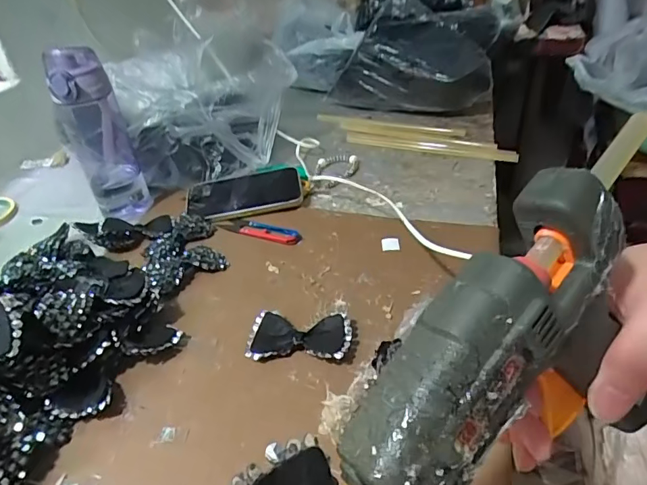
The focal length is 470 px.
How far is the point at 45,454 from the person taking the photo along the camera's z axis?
14.47 inches

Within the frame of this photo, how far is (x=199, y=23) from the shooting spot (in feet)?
3.582

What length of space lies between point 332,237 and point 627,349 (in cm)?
38.8

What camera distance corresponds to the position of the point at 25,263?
0.524m

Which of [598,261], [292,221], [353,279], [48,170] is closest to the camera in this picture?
[598,261]

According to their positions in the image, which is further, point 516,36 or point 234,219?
point 516,36

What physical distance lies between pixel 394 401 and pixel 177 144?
561 millimetres

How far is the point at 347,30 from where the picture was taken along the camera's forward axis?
938 millimetres

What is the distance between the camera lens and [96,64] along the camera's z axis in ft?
1.850

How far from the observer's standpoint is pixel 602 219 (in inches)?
7.68

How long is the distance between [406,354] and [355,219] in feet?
1.415

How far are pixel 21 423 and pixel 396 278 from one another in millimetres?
360

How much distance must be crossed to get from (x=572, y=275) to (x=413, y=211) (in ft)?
1.332

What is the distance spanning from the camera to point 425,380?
16.9 centimetres

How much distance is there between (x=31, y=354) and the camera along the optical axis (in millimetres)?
388

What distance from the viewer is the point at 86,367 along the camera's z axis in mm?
407

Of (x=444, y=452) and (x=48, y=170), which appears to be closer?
(x=444, y=452)

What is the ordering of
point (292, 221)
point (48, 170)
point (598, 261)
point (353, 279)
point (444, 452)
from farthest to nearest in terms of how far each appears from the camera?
1. point (48, 170)
2. point (292, 221)
3. point (353, 279)
4. point (598, 261)
5. point (444, 452)

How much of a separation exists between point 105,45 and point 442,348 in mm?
1049

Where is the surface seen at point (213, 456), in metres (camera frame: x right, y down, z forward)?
(-0.085, 0.164, 0.359)

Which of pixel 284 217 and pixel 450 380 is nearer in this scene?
pixel 450 380

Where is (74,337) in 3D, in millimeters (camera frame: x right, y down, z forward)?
(-212, 81, 397)

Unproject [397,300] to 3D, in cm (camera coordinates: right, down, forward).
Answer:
(7.6, 6.0, 47.8)
